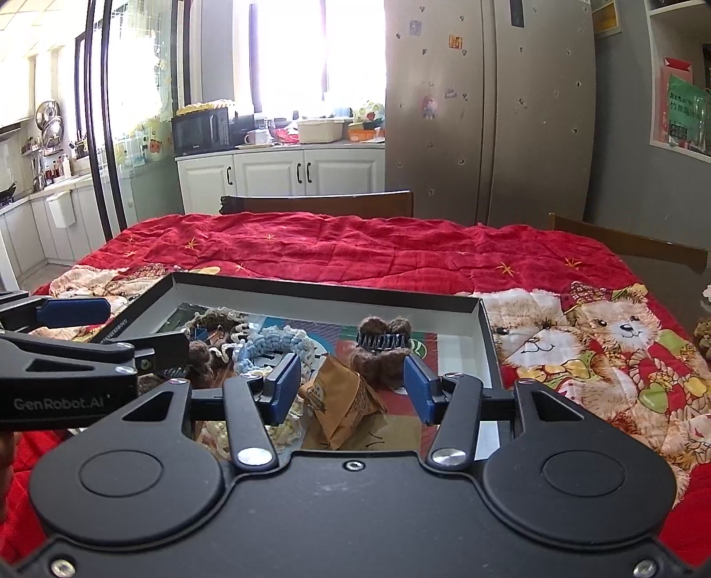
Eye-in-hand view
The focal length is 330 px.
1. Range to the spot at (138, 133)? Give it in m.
1.602m.
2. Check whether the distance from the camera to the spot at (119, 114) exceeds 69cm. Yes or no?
Yes.
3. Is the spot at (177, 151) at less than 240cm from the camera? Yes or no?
Yes.
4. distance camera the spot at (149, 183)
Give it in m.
1.772m.
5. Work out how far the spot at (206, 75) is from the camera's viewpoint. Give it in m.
1.895m.
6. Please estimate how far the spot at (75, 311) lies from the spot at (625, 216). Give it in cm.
148.6cm.
